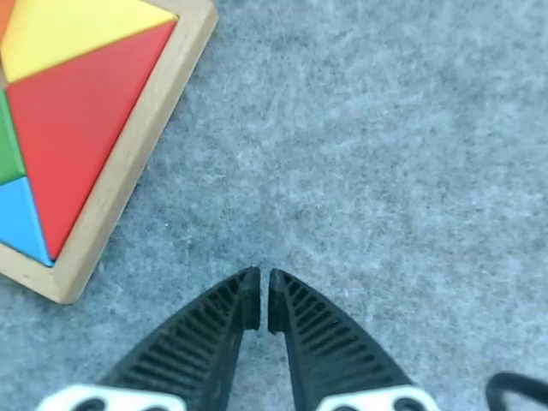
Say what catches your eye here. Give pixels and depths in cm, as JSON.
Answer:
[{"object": "square wooden tray", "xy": [128, 163], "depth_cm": 13.7}]

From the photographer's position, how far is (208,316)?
102mm

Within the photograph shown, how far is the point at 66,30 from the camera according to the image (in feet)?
0.473

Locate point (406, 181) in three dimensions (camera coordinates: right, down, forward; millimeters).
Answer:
(44, -9, 139)

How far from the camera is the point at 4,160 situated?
5.46 inches

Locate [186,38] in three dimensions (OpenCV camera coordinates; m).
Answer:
(-0.036, -0.061, 0.142)

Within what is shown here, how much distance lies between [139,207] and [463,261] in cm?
11.8

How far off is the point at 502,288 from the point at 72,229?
0.490 ft

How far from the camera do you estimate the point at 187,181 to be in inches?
5.67

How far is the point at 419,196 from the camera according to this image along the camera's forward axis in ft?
0.453

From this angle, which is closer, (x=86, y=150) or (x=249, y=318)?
(x=249, y=318)

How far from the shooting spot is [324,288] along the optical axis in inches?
5.35

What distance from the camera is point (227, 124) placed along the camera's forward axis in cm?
14.6

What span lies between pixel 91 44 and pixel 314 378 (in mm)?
138

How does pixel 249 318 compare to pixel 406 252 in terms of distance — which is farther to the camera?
pixel 406 252

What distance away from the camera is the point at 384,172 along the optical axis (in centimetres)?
14.0

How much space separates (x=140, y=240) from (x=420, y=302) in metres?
0.102
